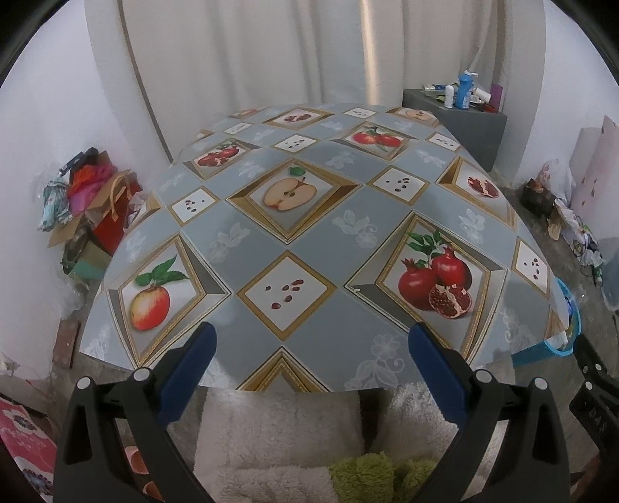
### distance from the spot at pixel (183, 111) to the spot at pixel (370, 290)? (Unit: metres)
1.259 metres.

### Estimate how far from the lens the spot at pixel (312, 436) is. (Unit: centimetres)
15.6 centimetres.

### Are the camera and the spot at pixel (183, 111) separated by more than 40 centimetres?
Yep.

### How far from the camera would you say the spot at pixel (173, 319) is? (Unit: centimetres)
20.0 centimetres.

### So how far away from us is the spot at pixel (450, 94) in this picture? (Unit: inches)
26.1 inches.

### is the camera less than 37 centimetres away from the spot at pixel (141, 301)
Yep.

